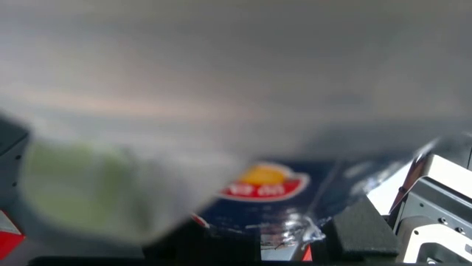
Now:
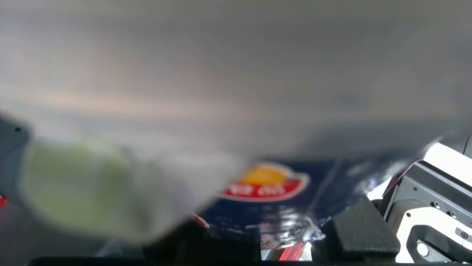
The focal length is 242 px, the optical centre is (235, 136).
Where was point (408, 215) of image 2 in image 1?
[416, 233]
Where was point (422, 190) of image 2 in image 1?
[428, 206]
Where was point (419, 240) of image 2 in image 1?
[429, 258]
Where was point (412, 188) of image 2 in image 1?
[418, 204]
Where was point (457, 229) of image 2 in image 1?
[467, 246]
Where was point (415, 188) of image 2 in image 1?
[421, 205]
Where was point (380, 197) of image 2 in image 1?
[388, 213]
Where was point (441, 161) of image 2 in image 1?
[445, 177]
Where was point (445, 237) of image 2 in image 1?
[455, 255]
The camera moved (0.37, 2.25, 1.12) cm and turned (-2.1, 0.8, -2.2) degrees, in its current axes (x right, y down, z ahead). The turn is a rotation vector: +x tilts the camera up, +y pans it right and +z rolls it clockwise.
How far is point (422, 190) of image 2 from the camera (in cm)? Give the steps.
Same point in image 1: (428, 206)
Lens distortion: small
With the camera's turn undone = (428, 206) rotated by (2.1, -0.8, 2.2) degrees = (418, 203)
Disparity in y = 203 - 190 = 13 px
Pixels from centre = 203 - 136 = 67 px
Depth = (focal length * move down - pixels from centre * move ahead) / disparity = (242 * 2.25 - 67 * 1.12) / 13 = (544.5 - 75.04) / 13 = 469.46 / 13 = 36.1 cm
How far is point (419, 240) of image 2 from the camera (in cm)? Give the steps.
Same point in image 1: (429, 258)
Lens distortion: small
With the camera's turn undone = (429, 258) rotated by (2.1, -0.8, 2.2) degrees = (416, 253)
Disparity in y = 253 - 240 = 13 px
Pixels from centre = 253 - 136 = 117 px
Depth = (focal length * move down - pixels from centre * move ahead) / disparity = (242 * 2.25 - 117 * 1.12) / 13 = (544.5 - 131.04) / 13 = 413.46 / 13 = 31.8 cm
